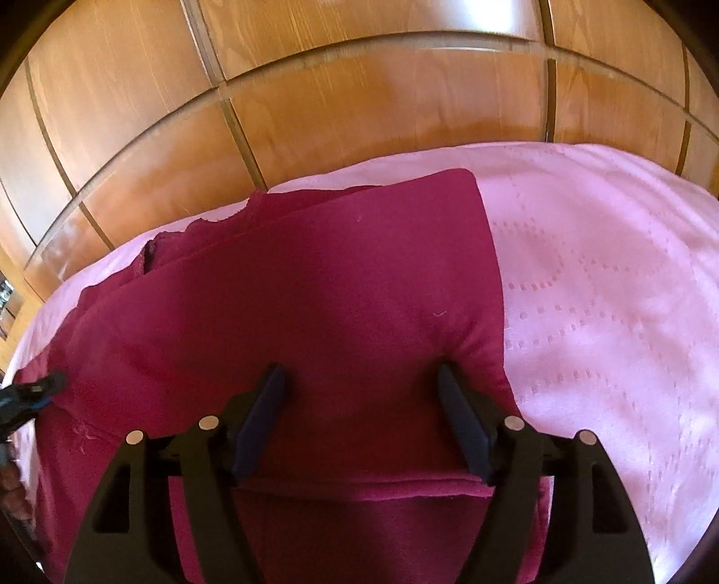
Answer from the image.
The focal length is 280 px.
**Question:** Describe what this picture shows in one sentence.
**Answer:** A dark red piece of fabric lies on a pink sheet in front of a curved-looking wooden panel, with black gripper fingers reaching in from the bottom.

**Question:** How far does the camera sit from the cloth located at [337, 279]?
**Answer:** 13.3 centimetres.

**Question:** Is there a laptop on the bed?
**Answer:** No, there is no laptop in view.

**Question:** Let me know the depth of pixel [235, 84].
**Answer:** 22.7 centimetres from the camera.

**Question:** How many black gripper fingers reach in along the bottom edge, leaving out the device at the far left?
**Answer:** Two black gripper fingers reach in along the bottom edge.

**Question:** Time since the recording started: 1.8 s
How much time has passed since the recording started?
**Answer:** 1.8 s have passed since the recording started.

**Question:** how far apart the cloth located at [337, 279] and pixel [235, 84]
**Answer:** About 28.9 centimetres apart.

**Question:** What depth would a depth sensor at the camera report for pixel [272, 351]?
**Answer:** 12.4 centimetres from the camera.

